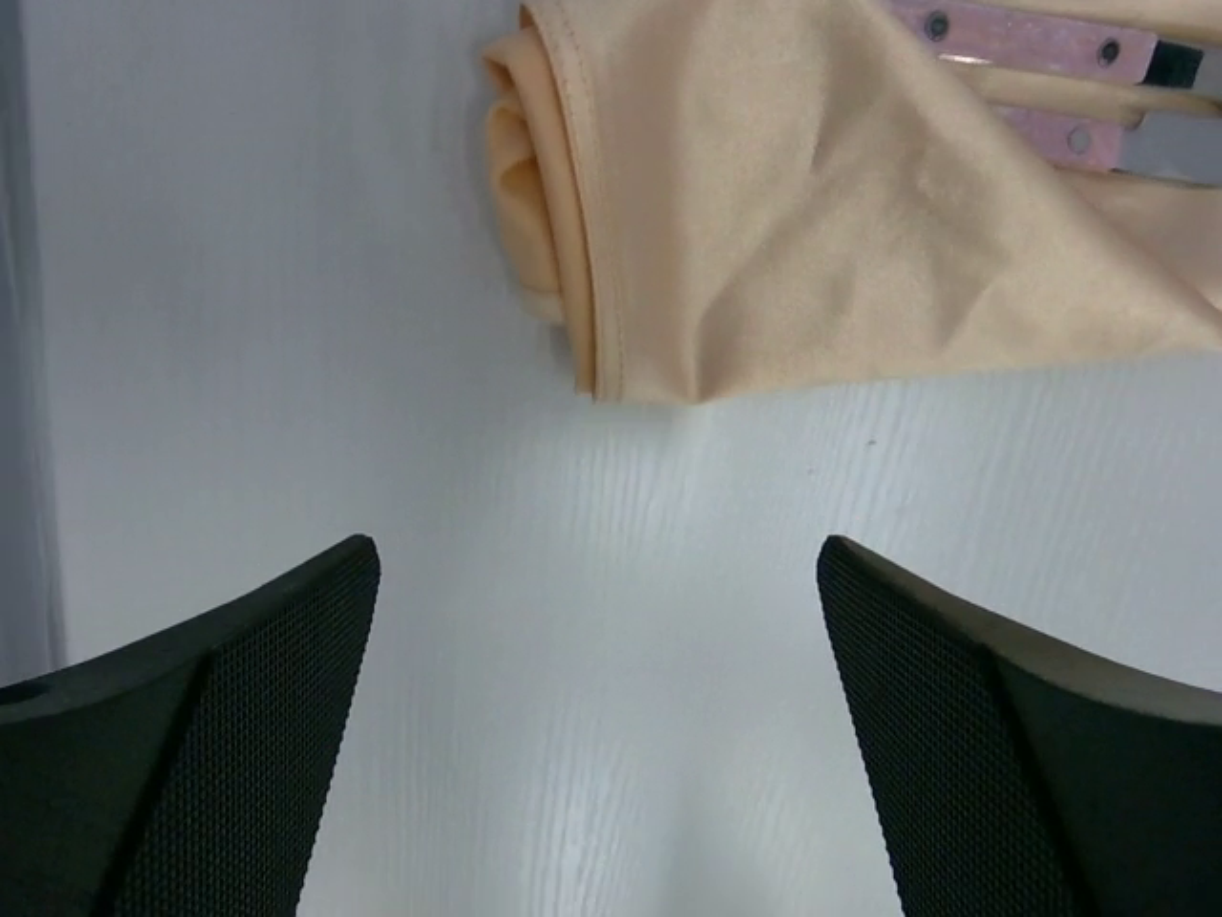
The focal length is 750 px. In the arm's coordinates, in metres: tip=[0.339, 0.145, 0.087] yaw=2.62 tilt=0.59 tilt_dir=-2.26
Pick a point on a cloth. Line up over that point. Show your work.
Cloth: pixel (757, 195)
Spot straight below the gripper: (569, 452)
Gap right in the picture ≈ 0.046 m
Gap up in the picture ≈ 0.071 m
Picture right, in the arm's axes = (cos(yaw), sin(yaw)) = (cos(2.62), sin(2.62)) = (-0.867, 0.498)
Picture up, in the arm's axes = (-sin(yaw), cos(yaw)) = (-0.498, -0.867)
Move = gap right × picture right + gap up × picture up = 0.046 × (-0.867, 0.498) + 0.071 × (-0.498, -0.867) = (-0.075, -0.039) m
Goal = tip + move = (0.339, 0.145) + (-0.075, -0.039) = (0.264, 0.106) m
Length of the move = √((-0.075)² + (-0.039)²) = 0.085 m
Already lined up (within 0.02 m)? 0.085 ≥ 0.02, so no
